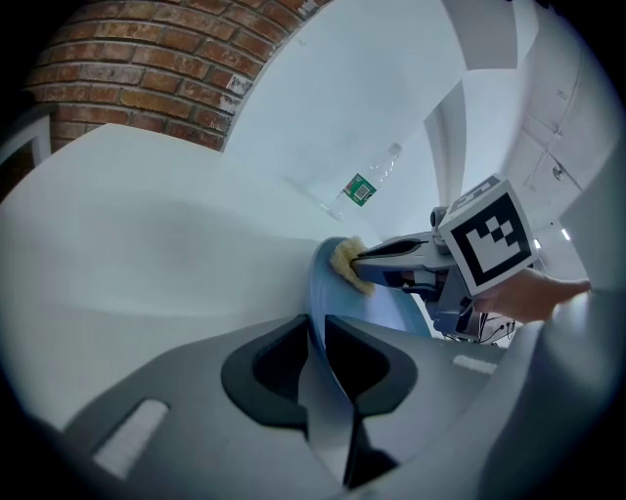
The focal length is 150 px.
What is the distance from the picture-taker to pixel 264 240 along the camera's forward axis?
0.165 metres

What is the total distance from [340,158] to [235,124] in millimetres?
261

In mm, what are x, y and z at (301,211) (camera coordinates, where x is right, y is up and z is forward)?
(-23, 71, 276)

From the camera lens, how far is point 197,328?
0.237ft

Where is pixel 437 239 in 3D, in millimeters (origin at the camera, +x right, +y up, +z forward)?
(121, 9, 120)

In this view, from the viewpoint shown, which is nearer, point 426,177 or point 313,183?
point 313,183

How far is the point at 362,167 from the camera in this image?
39.4cm

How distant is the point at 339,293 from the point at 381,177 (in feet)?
0.921

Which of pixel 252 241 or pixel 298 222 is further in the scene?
pixel 298 222

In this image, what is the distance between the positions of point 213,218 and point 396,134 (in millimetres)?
500

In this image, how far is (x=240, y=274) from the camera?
118mm

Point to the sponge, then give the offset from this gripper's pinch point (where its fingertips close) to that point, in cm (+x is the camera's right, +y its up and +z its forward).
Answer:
(345,262), offset (3.5, 3.5, 8.6)

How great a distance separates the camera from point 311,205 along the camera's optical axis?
32.5cm

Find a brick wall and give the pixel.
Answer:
(148,69)

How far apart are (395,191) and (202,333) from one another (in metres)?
1.098

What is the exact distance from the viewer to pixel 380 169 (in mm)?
293

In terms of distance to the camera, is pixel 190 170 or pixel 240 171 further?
pixel 240 171

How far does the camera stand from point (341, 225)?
368 millimetres

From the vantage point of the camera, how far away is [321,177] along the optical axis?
0.376 metres
